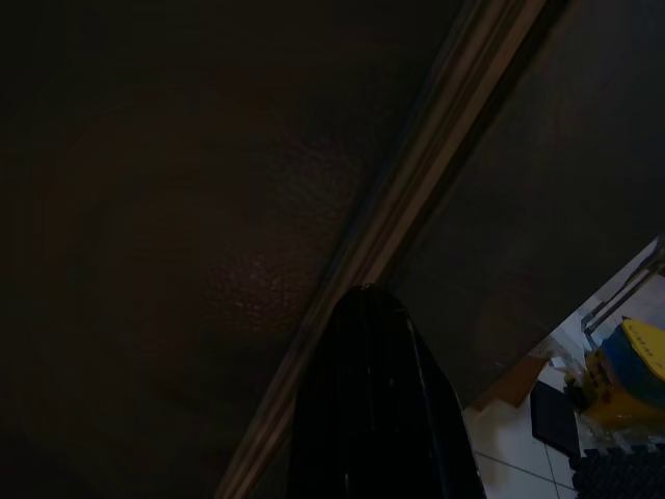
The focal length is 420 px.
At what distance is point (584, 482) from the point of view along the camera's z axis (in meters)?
1.034
